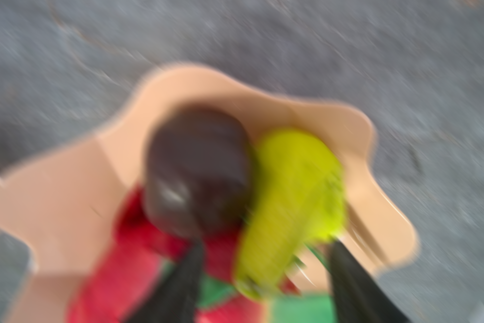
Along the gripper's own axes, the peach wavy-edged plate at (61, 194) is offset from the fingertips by 0.110m left, 0.008m up and 0.027m forward.
